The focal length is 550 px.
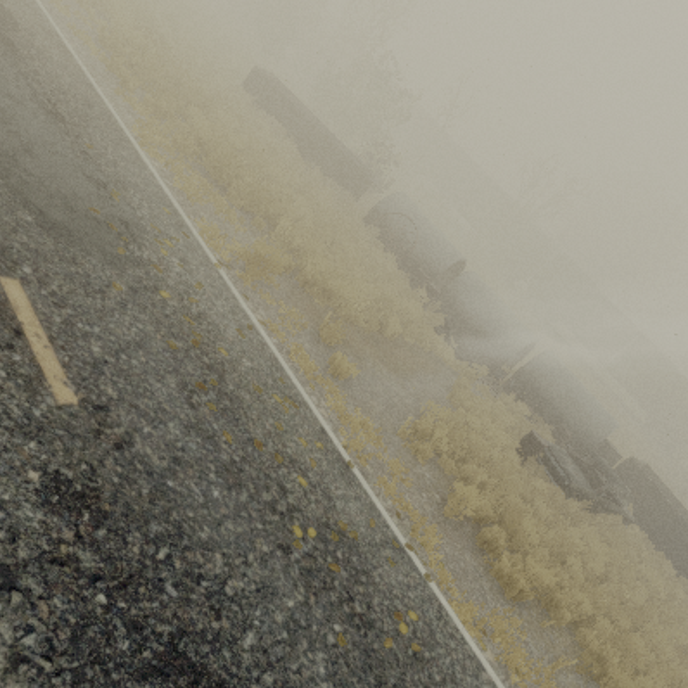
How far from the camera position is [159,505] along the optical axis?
181 inches

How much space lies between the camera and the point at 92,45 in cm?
1348

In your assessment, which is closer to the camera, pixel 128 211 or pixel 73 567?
pixel 73 567

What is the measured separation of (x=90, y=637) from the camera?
11.3ft

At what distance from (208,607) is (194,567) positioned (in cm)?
34

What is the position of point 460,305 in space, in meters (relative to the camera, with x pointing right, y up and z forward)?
(4.25, 1.33, 19.64)

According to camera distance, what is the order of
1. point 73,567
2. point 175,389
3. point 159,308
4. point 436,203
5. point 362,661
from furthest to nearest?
point 436,203
point 159,308
point 175,389
point 362,661
point 73,567

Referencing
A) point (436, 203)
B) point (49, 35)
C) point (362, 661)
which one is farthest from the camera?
point (436, 203)

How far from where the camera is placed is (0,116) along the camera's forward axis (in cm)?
774

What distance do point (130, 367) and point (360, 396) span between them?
4737 mm

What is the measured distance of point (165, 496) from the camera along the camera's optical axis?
4.70 metres

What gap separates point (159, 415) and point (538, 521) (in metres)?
7.88

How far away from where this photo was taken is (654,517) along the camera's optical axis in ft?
58.3

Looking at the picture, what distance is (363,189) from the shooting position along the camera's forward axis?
22.5 meters

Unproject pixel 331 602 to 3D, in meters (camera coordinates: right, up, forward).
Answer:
(-0.11, -2.45, 5.05)

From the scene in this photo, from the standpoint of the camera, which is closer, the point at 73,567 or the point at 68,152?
the point at 73,567

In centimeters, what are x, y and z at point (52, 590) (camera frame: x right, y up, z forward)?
(-181, -156, 354)

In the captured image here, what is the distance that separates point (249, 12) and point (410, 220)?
1085 inches

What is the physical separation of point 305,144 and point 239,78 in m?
4.23

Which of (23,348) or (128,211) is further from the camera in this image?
(128,211)

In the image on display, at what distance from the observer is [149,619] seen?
12.4ft
